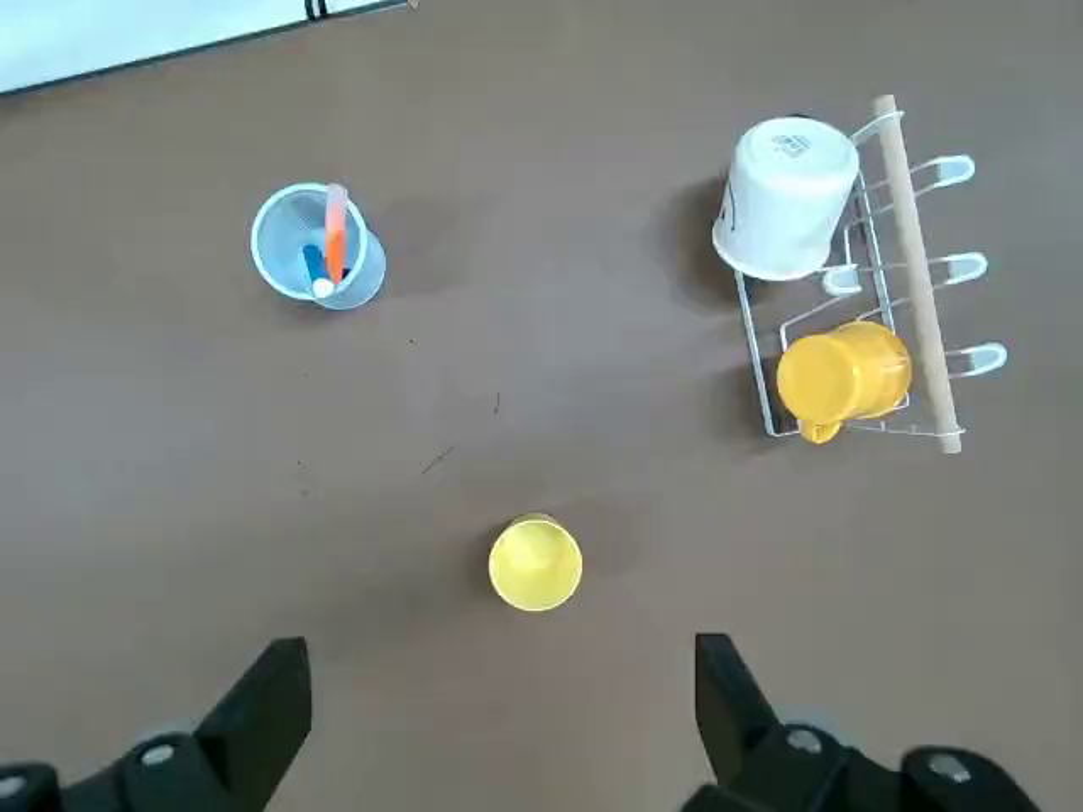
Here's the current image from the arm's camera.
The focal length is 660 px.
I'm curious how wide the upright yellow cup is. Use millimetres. 83
